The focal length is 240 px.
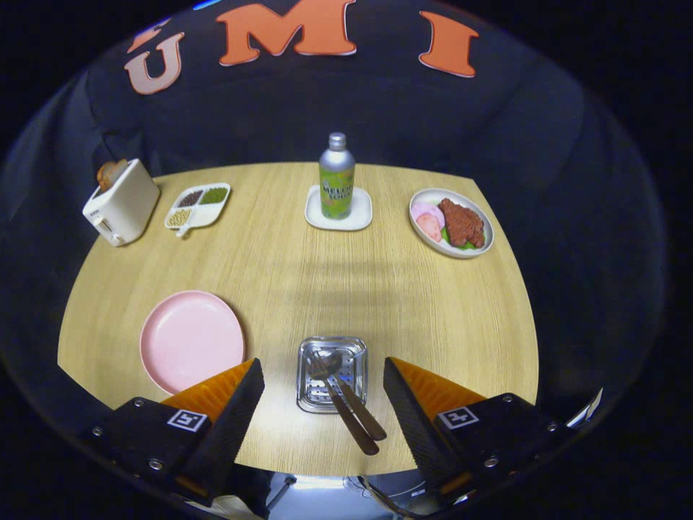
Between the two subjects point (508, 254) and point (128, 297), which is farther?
point (508, 254)

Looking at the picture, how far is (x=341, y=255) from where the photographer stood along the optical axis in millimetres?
412

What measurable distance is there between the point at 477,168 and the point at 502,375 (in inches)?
25.64

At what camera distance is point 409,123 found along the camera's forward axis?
0.513 m

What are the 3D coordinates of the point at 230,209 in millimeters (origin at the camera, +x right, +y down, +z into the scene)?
(-254, -133, 470)

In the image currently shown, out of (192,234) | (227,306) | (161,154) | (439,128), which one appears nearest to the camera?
(227,306)

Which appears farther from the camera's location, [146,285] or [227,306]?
[146,285]

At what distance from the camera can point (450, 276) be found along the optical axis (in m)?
0.400

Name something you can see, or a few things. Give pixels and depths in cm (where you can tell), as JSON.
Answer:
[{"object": "table", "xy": [288, 289], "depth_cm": 36.6}, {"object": "metal holder", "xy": [333, 373]}]

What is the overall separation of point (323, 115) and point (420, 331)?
603 mm

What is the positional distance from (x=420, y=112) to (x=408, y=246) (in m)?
0.419

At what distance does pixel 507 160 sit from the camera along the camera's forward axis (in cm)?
54.9

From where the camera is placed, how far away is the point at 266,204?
0.479 metres

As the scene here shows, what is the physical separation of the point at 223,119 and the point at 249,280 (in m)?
0.559

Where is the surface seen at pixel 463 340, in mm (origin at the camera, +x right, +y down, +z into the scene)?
(192, 144, 326)

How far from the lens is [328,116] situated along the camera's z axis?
1.664ft

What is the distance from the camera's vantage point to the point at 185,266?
1.232ft

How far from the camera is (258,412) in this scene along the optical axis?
0.244 meters
